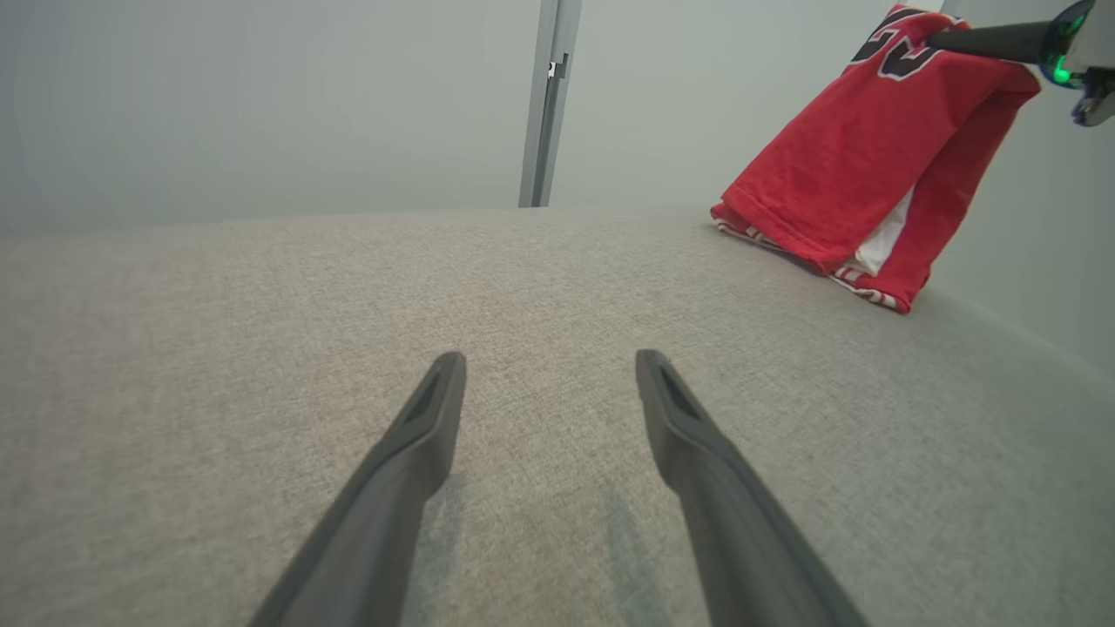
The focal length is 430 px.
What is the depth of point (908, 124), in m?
0.305
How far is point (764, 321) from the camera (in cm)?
24.8
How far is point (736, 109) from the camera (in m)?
0.917
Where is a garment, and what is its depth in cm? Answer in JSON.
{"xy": [854, 192], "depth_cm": 34.1}
